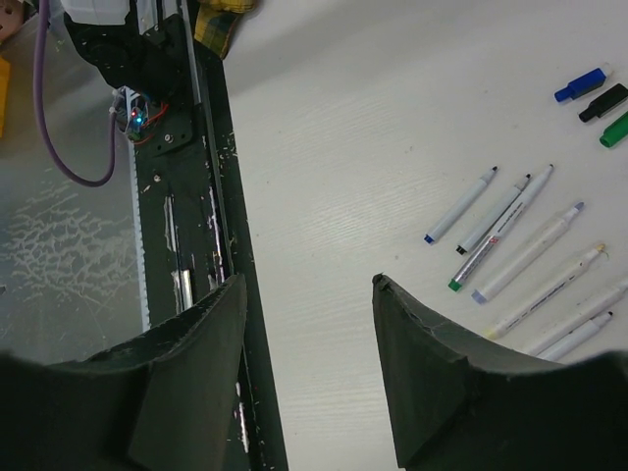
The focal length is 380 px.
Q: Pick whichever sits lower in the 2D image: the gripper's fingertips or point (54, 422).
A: point (54, 422)
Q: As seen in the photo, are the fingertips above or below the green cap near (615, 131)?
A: below
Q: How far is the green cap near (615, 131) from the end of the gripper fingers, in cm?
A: 29.1 centimetres
